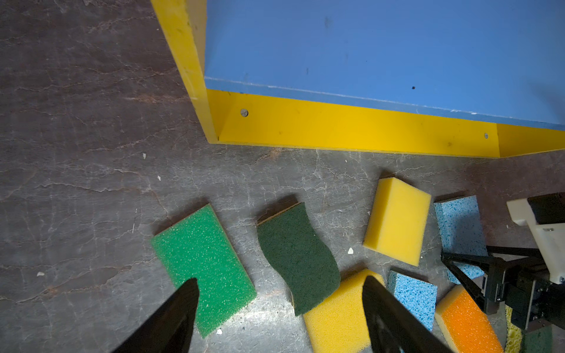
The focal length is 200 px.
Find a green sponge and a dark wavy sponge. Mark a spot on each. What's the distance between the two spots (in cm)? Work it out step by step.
Green sponge: at (202, 259), depth: about 21.7 cm
Dark wavy sponge: at (296, 253), depth: about 23.7 cm
Difference across the image: about 10.5 cm
Depth difference = 23.7 - 21.7 = 2.0 cm
Straight-line distance = sqrt(difference across the image^2 + depth difference^2) = sqrt(10.5^2 + 2.0^2) = 10.7 cm
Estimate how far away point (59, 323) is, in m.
0.199
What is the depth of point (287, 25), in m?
0.130
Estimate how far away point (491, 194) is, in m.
0.362
